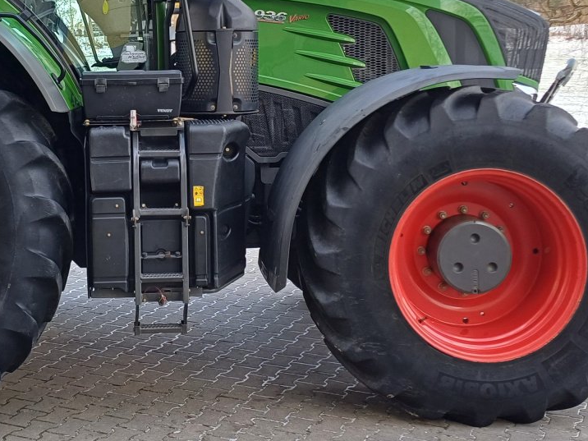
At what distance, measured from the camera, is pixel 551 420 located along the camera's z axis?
354 centimetres

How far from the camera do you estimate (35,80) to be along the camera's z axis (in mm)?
2973

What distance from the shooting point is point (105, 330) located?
4.40 m

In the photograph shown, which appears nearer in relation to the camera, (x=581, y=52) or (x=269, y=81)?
(x=269, y=81)

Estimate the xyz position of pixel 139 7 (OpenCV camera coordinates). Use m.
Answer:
(-0.62, -0.86, 3.52)

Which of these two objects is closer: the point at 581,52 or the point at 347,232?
the point at 347,232

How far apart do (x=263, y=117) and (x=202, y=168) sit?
73 cm

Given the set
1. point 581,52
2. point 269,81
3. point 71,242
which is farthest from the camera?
point 581,52

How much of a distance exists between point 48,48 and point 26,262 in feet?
2.83

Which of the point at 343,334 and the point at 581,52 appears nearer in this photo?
the point at 343,334

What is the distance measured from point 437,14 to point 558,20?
5.80 metres

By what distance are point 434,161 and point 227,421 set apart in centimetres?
121

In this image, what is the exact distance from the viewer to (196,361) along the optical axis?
157 inches

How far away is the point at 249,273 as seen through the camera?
5.72m

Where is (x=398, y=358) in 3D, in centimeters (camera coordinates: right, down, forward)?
(36, 49, 337)

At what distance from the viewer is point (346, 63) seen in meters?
3.93

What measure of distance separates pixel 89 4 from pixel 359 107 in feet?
3.79

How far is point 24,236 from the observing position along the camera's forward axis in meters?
2.99

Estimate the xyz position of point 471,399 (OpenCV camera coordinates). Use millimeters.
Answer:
(617, 626, 3411)

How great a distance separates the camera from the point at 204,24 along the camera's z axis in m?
3.40

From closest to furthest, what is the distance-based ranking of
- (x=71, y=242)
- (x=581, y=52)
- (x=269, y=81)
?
(x=71, y=242) → (x=269, y=81) → (x=581, y=52)

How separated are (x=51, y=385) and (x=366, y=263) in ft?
4.53

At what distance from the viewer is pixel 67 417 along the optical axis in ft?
10.9
